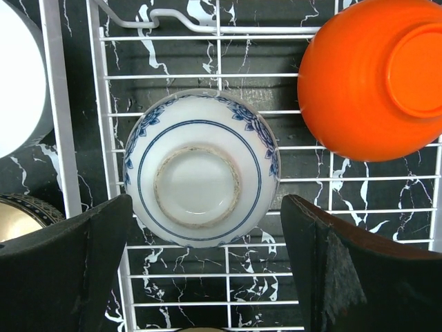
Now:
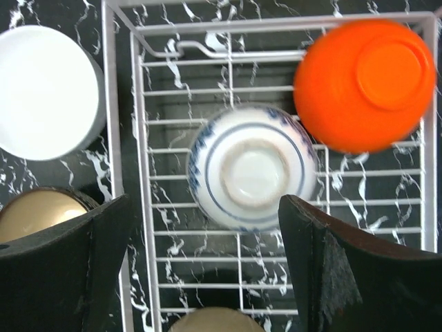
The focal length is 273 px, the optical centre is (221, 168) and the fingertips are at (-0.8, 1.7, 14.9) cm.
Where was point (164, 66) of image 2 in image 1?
[135, 40]
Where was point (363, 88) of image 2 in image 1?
[392, 88]
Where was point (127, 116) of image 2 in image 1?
[90, 102]
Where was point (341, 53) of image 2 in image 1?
[366, 37]
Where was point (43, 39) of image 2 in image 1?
out of view
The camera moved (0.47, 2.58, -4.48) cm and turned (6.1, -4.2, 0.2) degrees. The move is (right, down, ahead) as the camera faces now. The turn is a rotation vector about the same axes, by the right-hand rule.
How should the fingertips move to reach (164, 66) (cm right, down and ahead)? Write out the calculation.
In image 1: (135, 40)
Lens distortion: small
With the camera's turn undone = (135, 40) rotated by (-6.1, 4.2, -0.2) degrees = (159, 76)
Parallax in y = 76 - 66 = 10 px
Pixels from centre = 76 - 168 = -92 px
Depth = (focal length * move down - pixels from centre * move ahead) / parallax = (273 * 2.58 - (-92) * (-4.48)) / 10 = (704.34 - 412.16) / 10 = 292.18 / 10 = 29.2 cm
Right of the camera = (x - centre x) * depth / focal length = (164 - 221) * 29.2 / 273 = -6.1 cm
Down from the camera = (y - centre y) * depth / focal length = (66 - 168) * 29.2 / 273 = -10.9 cm
From the fingertips = (right, down, depth) - fingertips = (-6.1, -10.9, 29.2) - (-0.8, 1.7, 14.9) = (-5.3, -12.6, 14.3) cm
Between the fingers? no
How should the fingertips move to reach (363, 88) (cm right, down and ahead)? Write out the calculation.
In image 1: (392, 88)
Lens distortion: small
With the camera's turn undone = (392, 88) rotated by (-6.1, 4.2, -0.2) degrees = (416, 115)
Parallax in x = 416 - 363 = 53 px
Pixels from centre = 416 - 221 = 195 px
Depth = (focal length * move right - pixels from centre * move ahead) / parallax = (273 * 0.47 - 195 * (-4.48)) / 53 = (128.31 - (-873.6)) / 53 = 1001.91 / 53 = 18.9 cm
Right of the camera ~ 10.0 cm
Down from the camera ~ -5.6 cm
From the fingertips = (right, down, depth) - fingertips = (10.0, -5.6, 18.9) - (-0.8, 1.7, 14.9) = (10.8, -7.3, 4.0) cm
Between the fingers? no
